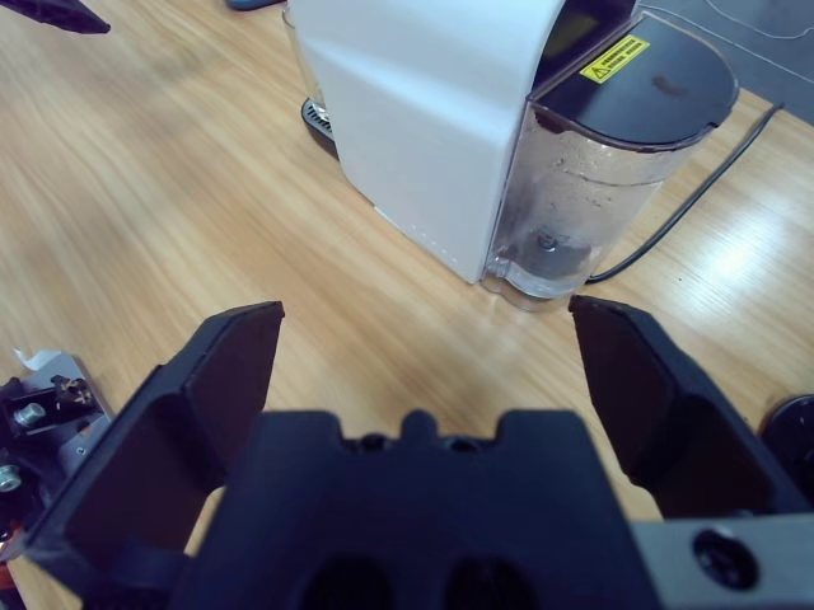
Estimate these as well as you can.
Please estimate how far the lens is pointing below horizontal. 63°
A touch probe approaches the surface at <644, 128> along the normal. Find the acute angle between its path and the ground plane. 89°
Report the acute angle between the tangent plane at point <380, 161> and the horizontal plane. 90°
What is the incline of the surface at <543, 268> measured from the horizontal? 90°
